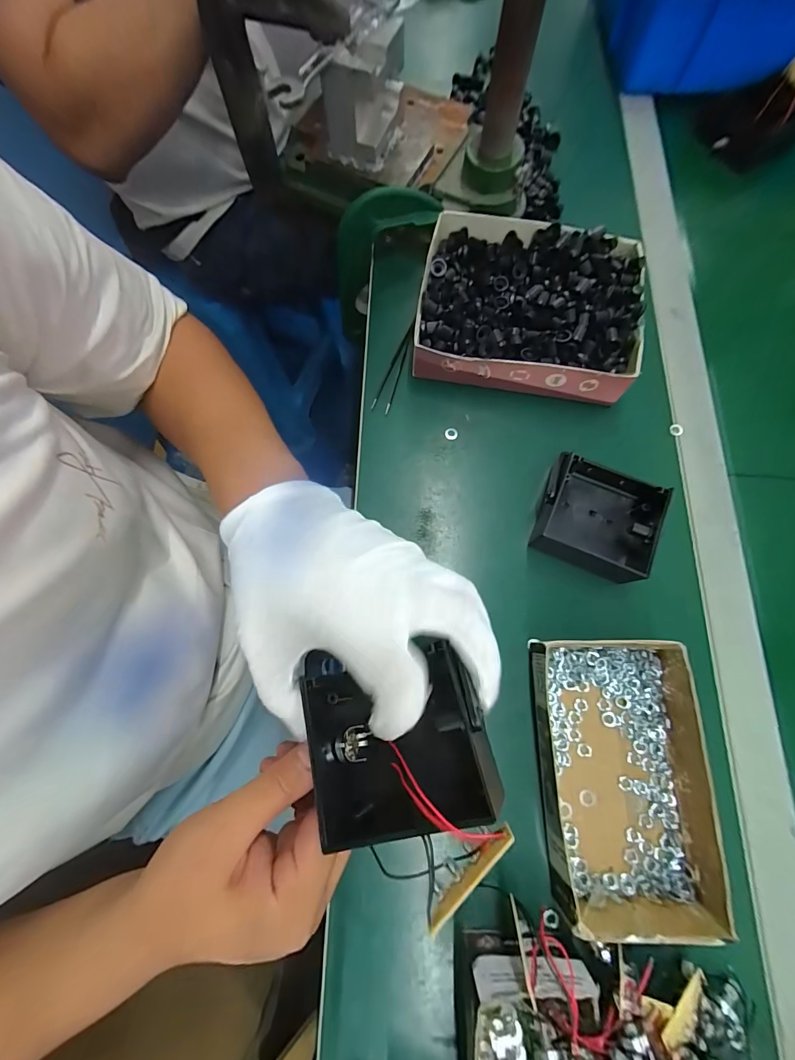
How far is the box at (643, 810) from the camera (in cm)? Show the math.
Edges: (607, 641), (647, 943)
Actual size ≈ 21.6 cm
Apparent size = sqrt((647 - 607)^2 + (943 - 641)^2) = 305 px
Focal length ≈ 390 px
Depth = focal length * actual size / apparent size = 390 * 21.6 / 305 = 27.6 cm
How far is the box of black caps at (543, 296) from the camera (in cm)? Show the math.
Edges: (419, 294), (643, 328)
Actual size ≈ 21.9 cm
Apparent size = sqrt((643 - 419)^2 + (328 - 294)^2) = 227 px
Depth = focal length * actual size / apparent size = 390 * 21.9 / 227 = 37.6 cm
